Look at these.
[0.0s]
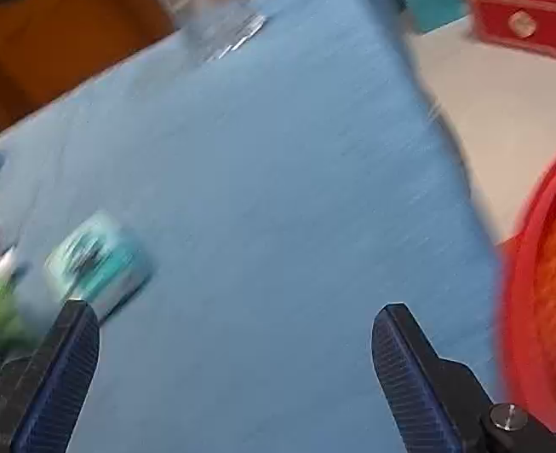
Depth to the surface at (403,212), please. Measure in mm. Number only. 250
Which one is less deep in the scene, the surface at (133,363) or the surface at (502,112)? surface at (133,363)
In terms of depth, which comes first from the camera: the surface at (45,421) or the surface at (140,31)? surface at (45,421)
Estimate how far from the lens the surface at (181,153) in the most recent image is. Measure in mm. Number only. 392
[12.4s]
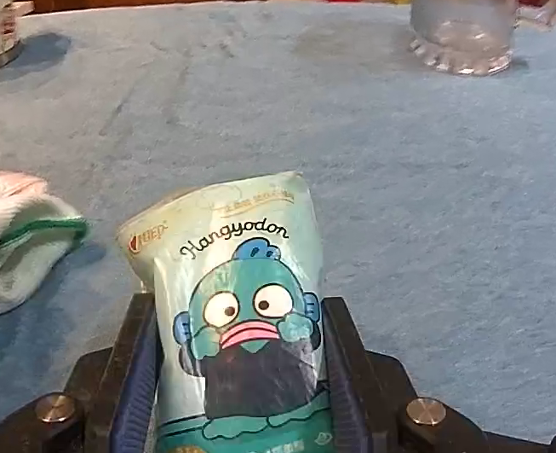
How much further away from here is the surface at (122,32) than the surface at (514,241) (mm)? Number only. 212
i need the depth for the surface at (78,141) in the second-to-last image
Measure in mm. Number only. 512
